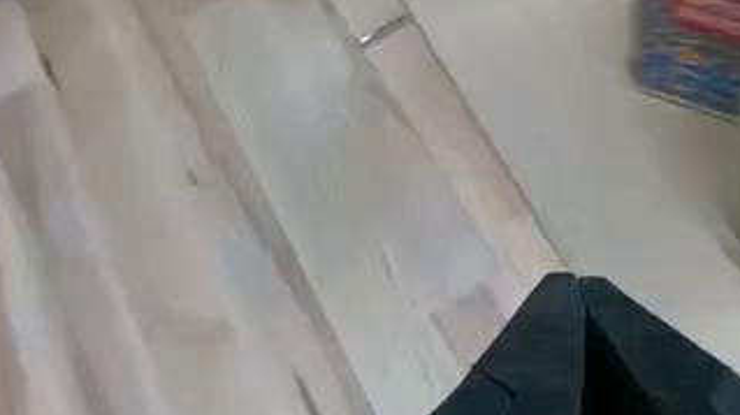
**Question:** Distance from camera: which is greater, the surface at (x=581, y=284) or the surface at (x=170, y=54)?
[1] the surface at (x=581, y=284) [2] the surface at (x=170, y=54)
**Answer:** [2] the surface at (x=170, y=54)

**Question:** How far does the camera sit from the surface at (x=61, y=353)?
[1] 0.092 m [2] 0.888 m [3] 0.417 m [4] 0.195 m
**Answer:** [3] 0.417 m

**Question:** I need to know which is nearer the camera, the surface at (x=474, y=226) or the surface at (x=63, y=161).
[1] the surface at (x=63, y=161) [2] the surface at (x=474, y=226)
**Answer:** [2] the surface at (x=474, y=226)

